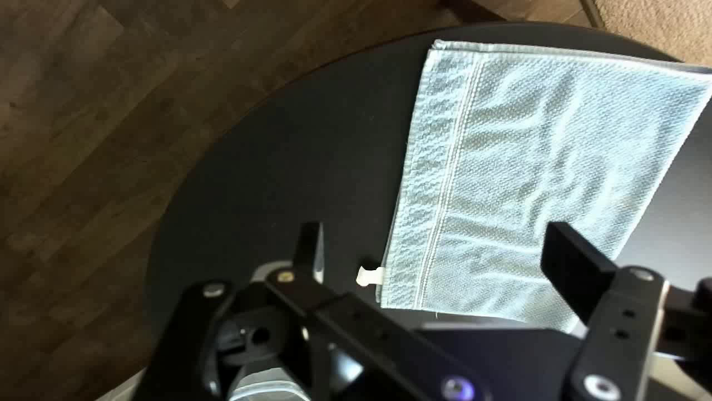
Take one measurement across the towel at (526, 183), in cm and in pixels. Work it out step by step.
Physical size ≈ 34.1 cm
Endpoints: (405, 159), (646, 208)
Size in pixels = √((646 − 405)² + (208 − 159)²) = 246 px
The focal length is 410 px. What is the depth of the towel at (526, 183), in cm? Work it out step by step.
Distance = focal length × physical size / size in pixels = 410 × 34.1 / 246 = 56.8 cm
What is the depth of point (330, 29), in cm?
115.2
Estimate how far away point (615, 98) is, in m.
0.475
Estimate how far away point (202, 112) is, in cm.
127.9
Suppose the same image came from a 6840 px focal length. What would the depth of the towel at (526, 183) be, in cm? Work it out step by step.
Distance = focal length × physical size / size in pixels = 6840 × 34.1 / 246 = 948.1 cm
